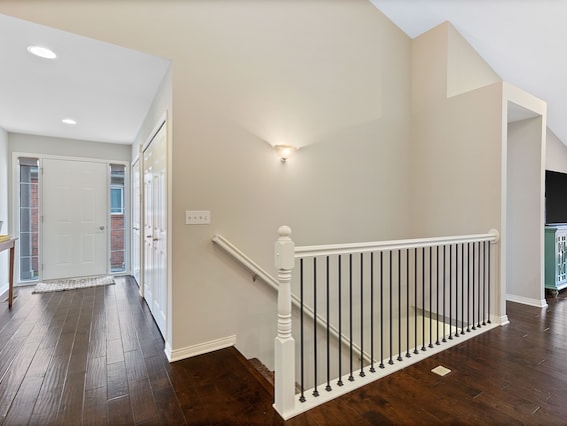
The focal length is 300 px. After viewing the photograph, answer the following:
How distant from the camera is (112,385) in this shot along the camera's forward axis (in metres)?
2.00

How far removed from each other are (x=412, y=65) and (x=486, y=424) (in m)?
4.19

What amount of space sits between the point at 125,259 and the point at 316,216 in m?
4.04

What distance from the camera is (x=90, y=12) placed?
7.03 feet

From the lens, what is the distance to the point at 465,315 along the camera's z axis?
3612mm

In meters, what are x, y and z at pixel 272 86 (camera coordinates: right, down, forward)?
(-0.11, -1.21, 2.86)

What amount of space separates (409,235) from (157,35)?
3.72 meters

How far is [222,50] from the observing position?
257 centimetres

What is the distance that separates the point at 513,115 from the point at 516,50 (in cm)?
101

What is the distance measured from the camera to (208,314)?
2.50 meters

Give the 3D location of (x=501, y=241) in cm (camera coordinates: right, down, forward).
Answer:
(230, 30, 318)

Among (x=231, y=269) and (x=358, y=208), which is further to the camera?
(x=358, y=208)

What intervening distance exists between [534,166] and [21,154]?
23.6 ft

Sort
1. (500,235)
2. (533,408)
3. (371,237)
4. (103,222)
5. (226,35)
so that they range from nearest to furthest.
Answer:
(533,408) → (226,35) → (500,235) → (371,237) → (103,222)

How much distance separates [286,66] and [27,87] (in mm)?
2564

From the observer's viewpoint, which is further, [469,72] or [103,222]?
[103,222]

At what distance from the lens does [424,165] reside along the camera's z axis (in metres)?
4.03

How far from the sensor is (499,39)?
388 cm

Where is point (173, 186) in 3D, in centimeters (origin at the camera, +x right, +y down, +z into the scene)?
(-87, -21, 235)

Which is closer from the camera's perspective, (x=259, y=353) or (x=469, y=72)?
(x=259, y=353)

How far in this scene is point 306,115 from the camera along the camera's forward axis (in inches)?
124

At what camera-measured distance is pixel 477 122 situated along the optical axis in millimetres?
3389

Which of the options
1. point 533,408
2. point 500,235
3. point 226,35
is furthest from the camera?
point 500,235
